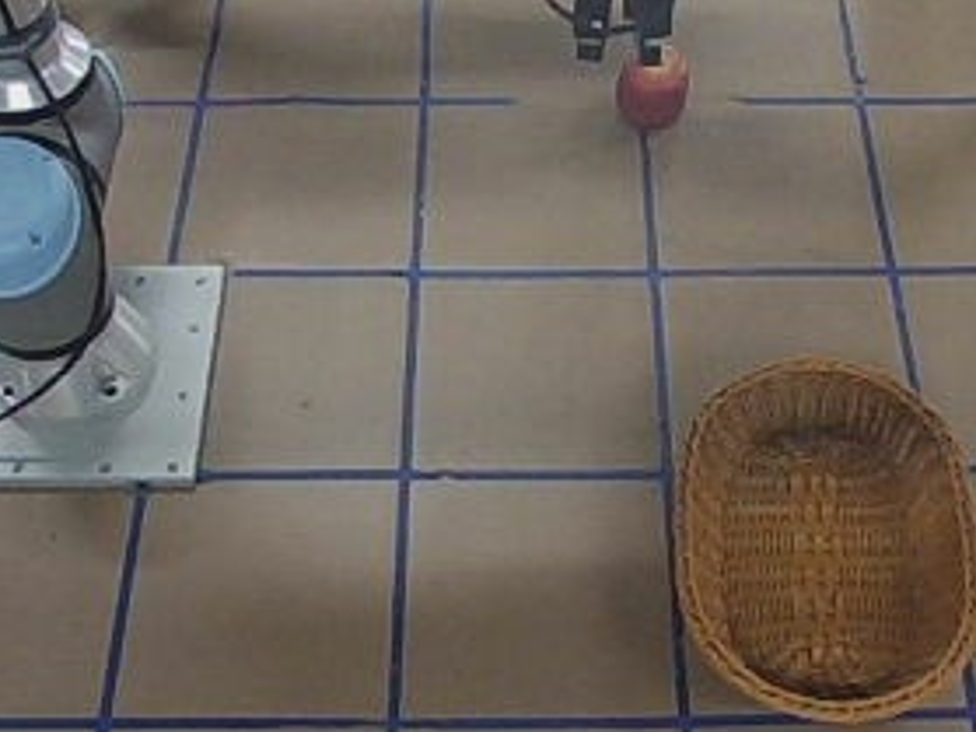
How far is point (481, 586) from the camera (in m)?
1.128
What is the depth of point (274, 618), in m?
1.110
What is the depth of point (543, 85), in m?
1.434
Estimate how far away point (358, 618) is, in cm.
111.1
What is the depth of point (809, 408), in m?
1.182
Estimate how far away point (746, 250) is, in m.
1.311
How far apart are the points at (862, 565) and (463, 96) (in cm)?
70.1
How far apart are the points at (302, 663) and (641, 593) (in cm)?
29.6
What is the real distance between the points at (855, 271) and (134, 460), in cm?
72.6
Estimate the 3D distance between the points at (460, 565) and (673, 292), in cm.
37.0
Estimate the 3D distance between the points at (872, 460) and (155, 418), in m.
0.659
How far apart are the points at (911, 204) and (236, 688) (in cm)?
84.0
